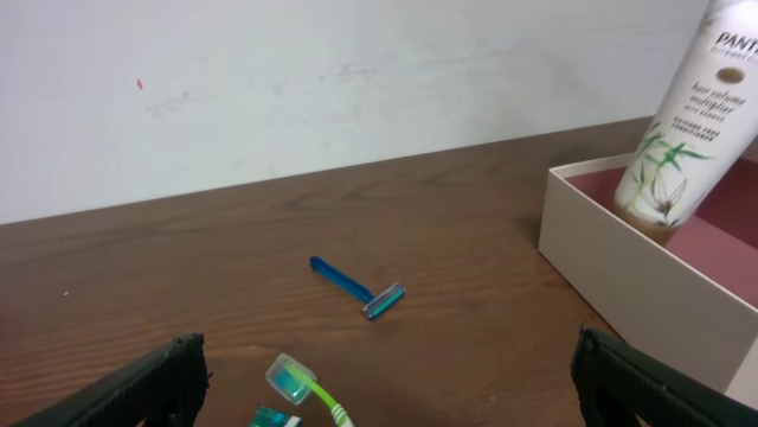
Input: Suppose the white shampoo tube at column 701, row 132 was the goal and the gripper had been traveling to the left as the camera sees it. Has it stopped short or overshot? Format: JSON
Output: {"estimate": "overshot"}
Input: If a tape measure were stretched from the blue razor at column 377, row 304 to the white shampoo tube at column 701, row 132, which way would it unroll in the image, right or left? Format: JSON
Output: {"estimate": "right"}
